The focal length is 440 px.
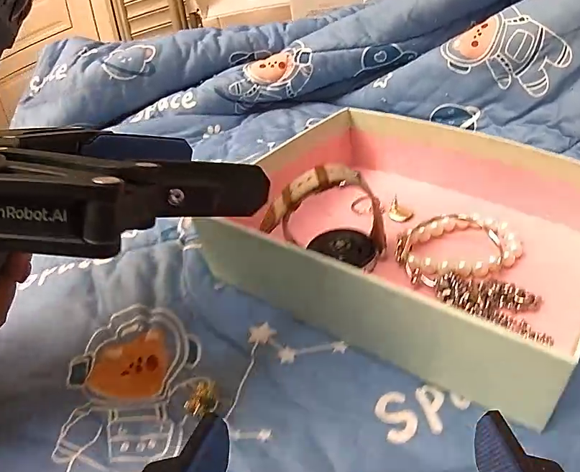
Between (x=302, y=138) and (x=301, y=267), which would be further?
(x=302, y=138)

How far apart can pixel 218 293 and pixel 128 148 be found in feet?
0.305

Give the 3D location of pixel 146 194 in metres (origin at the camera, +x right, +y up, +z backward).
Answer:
(-0.043, 0.013, -0.126)

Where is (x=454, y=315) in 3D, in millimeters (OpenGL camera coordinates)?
(56, -27, -143)

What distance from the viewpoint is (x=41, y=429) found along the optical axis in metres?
0.179

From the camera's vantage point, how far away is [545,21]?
28.2cm

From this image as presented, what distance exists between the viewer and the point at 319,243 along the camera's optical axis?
25.5 centimetres

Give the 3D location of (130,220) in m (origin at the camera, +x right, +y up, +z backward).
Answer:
(-0.045, 0.005, -0.120)

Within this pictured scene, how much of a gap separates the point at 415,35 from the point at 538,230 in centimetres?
24.1

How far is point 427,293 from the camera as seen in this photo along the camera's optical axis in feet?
0.714

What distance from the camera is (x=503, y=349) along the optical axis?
0.441 ft

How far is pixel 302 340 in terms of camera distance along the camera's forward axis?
206mm

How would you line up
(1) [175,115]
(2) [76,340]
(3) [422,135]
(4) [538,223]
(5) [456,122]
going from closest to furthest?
(2) [76,340] < (4) [538,223] < (3) [422,135] < (5) [456,122] < (1) [175,115]

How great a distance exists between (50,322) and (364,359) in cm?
18.9

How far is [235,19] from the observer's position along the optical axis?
120.0cm

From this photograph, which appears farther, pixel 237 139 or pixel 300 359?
pixel 237 139

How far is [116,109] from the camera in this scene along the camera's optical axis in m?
0.431

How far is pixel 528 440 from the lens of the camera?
14.2 cm

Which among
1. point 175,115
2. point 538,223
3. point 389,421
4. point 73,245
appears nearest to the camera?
point 73,245

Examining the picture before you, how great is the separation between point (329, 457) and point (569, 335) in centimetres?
12.8

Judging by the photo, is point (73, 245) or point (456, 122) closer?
point (73, 245)

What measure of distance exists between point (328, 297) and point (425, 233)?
0.305 feet

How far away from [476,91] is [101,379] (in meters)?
0.355
